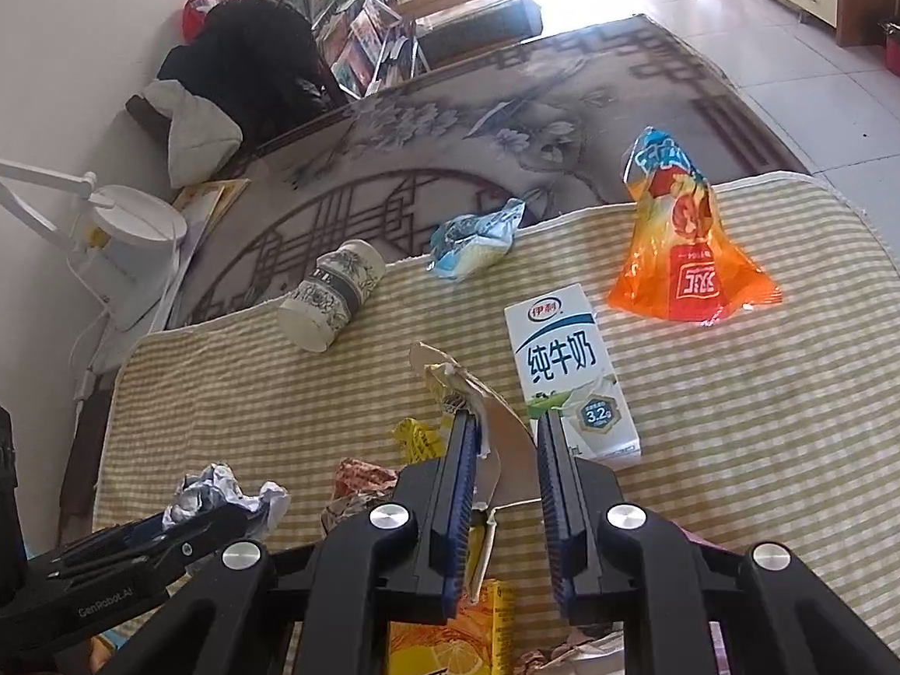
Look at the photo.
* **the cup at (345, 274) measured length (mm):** 103
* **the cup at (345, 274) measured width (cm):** 4.8
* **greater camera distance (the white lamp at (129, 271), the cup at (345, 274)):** white lamp
